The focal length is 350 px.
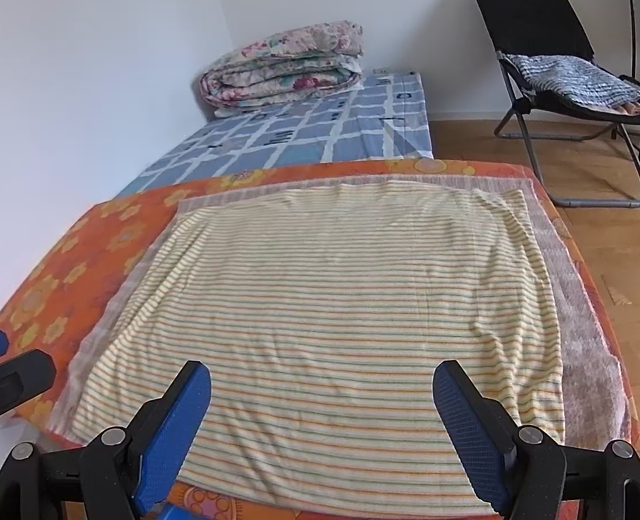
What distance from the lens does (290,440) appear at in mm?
266

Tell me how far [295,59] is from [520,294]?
1329mm

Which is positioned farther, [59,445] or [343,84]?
[343,84]

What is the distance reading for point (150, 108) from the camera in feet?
3.801

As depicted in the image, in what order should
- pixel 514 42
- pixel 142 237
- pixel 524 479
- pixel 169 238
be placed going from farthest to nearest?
pixel 514 42 → pixel 142 237 → pixel 169 238 → pixel 524 479

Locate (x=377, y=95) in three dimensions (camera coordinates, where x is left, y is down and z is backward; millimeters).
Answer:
(-219, -634, -1226)

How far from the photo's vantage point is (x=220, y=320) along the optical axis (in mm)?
391

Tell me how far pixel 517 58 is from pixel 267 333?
1372 millimetres

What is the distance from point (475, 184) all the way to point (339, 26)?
1111 mm

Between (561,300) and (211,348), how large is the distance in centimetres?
39.4

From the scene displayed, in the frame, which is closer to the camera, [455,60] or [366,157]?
[366,157]

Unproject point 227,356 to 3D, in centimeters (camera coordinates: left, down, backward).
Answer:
(9.8, 10.1, -34.8)

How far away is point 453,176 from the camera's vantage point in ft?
1.758

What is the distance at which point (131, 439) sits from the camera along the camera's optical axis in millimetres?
68

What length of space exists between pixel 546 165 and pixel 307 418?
1.377m

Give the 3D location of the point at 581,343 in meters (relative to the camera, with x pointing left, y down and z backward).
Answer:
(-0.264, 0.082, -0.273)

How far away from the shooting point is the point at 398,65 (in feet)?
5.196

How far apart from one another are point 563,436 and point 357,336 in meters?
0.220

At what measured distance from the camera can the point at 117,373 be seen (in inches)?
13.71

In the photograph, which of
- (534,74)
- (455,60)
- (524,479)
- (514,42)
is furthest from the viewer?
(455,60)

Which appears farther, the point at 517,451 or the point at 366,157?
the point at 366,157

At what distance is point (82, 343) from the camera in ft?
1.342

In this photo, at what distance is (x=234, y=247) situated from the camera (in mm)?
500
